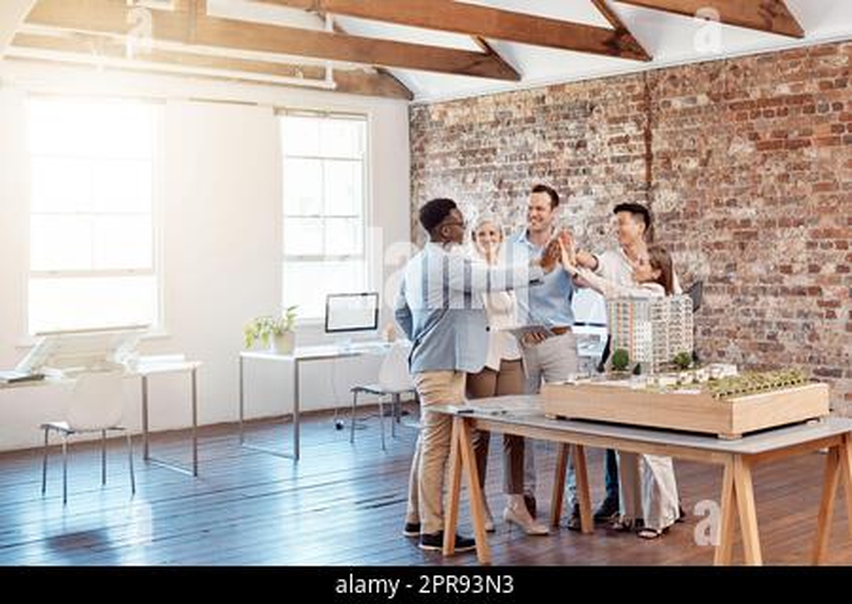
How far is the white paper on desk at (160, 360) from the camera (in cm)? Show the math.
Edges: (136, 360), (186, 358)
Real size ≈ 34.6 cm
Size in pixels = √((186 − 136)² + (360 − 358)²) = 50 px
Focal length ≈ 1180 px
Distance = focal length × real size ÷ size in pixels = 1180 × 34.6 ÷ 50 = 816.6 cm
